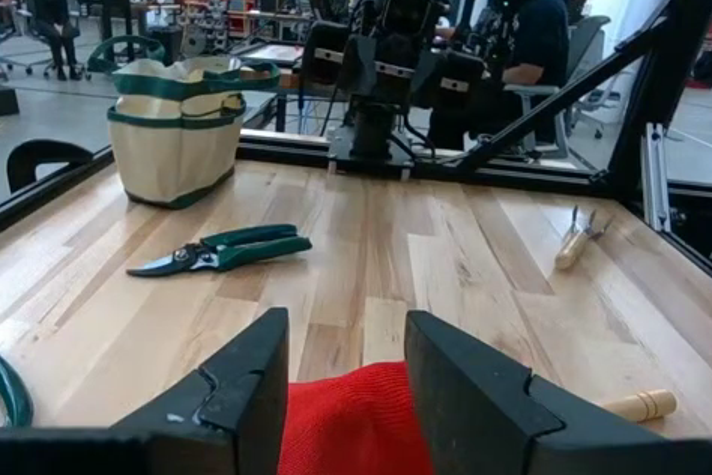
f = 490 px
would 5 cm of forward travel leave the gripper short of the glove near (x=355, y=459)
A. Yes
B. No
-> A
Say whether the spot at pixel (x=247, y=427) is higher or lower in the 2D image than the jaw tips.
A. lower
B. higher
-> A
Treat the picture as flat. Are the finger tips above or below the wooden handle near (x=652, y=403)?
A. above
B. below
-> A
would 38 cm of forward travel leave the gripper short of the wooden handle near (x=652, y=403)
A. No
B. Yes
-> A
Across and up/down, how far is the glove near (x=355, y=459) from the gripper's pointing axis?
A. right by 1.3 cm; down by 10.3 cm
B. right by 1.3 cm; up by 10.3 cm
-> A
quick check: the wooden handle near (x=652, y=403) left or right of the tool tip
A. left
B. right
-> B
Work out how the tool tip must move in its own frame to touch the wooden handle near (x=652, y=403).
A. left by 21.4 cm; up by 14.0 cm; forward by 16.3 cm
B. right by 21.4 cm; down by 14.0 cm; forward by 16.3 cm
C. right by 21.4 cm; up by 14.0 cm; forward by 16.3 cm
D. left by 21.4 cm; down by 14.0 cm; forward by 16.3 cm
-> B
